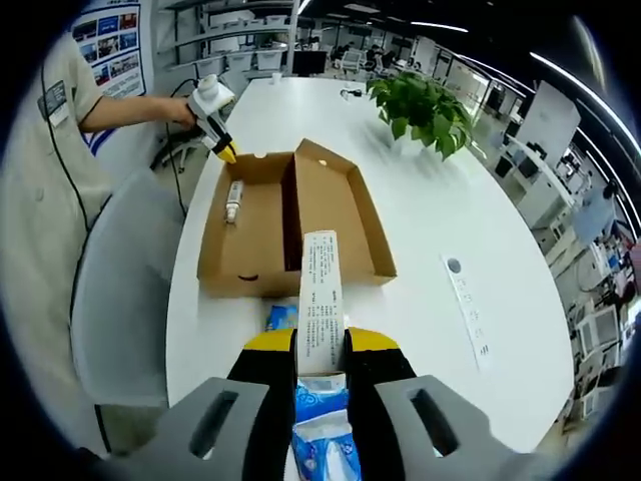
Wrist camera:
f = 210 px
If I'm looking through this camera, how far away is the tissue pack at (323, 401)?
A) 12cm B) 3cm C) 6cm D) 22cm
D)
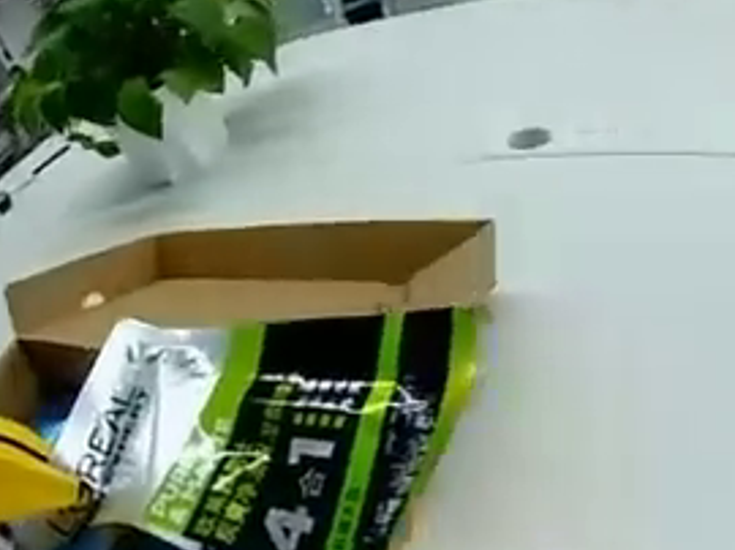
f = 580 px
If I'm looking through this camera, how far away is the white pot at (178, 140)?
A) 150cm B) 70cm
B)
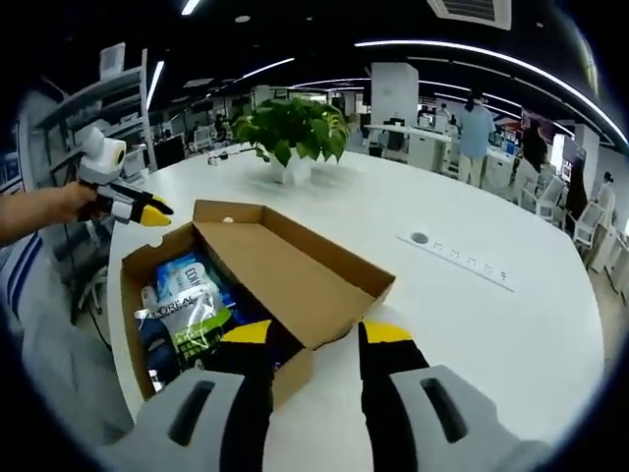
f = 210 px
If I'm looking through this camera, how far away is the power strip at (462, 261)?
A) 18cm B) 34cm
B)
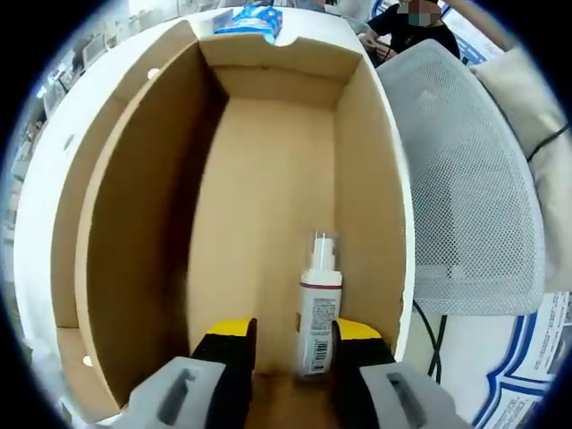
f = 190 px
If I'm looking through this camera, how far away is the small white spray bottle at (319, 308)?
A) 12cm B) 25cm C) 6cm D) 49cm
A)
